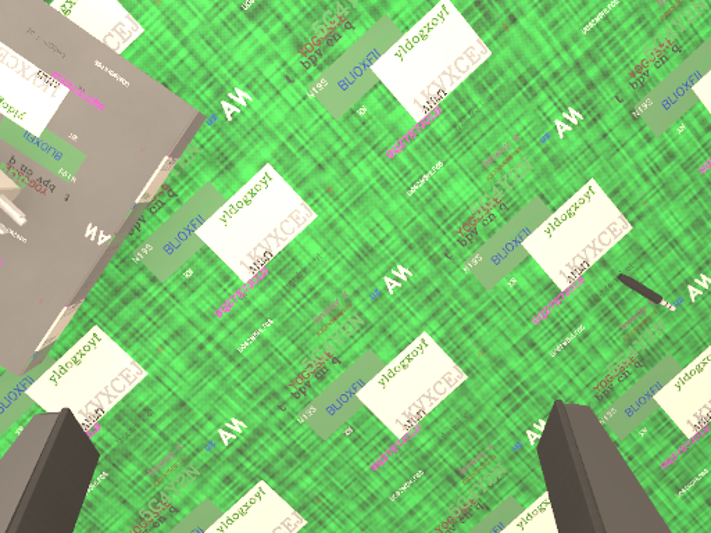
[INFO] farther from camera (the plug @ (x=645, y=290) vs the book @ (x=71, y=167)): the plug
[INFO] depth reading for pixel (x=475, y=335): 16 inches
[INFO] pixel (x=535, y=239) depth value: 15 inches
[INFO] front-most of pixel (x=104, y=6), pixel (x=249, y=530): pixel (x=104, y=6)
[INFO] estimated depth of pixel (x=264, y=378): 15 inches
